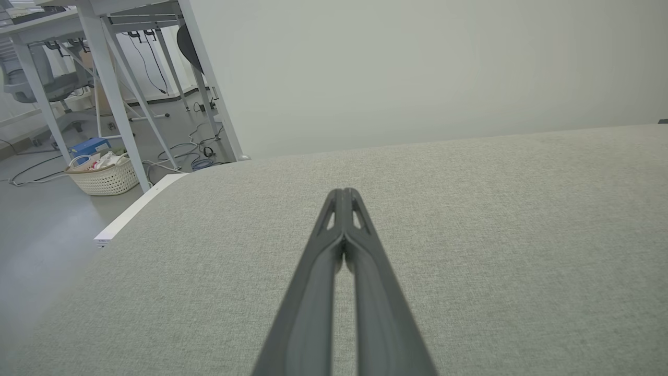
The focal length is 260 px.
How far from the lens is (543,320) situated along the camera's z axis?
192 mm

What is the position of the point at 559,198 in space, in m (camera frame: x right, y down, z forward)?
(0.268, 0.023, 0.293)

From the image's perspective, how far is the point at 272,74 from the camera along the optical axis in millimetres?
659

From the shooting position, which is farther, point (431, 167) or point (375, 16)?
point (375, 16)

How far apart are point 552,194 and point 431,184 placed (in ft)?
0.457

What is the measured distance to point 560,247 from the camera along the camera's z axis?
239mm

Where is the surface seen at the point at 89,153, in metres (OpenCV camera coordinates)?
(-1.320, -0.133, 1.322)

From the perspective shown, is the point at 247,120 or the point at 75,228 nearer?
the point at 247,120

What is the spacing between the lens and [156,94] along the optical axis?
7.938 feet

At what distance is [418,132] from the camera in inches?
27.69

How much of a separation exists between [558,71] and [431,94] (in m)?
0.290

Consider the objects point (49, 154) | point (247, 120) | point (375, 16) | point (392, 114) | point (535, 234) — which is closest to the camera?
point (535, 234)

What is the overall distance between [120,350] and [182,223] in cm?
16.8

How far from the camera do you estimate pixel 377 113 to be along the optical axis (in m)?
0.686

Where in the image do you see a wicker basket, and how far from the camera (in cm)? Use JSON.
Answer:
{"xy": [104, 177], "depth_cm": 116.1}

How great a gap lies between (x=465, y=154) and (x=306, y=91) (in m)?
0.434

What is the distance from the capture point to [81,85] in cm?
198.9

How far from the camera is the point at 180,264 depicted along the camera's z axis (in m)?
0.291
